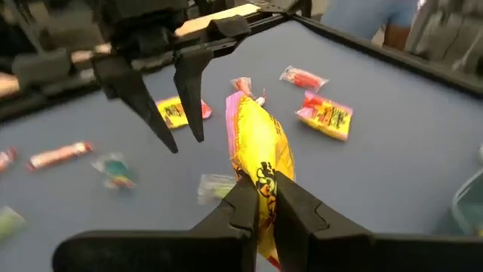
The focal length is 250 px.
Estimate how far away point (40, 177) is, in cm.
30.1
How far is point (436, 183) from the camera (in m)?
0.274
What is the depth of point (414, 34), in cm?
187.0
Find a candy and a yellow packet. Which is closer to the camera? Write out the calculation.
Candy: at (324, 114), depth ≈ 34.2 cm
Yellow packet: at (259, 146), depth ≈ 10.6 cm
Depths: 10.6 < 34.2
Closer to the camera: yellow packet
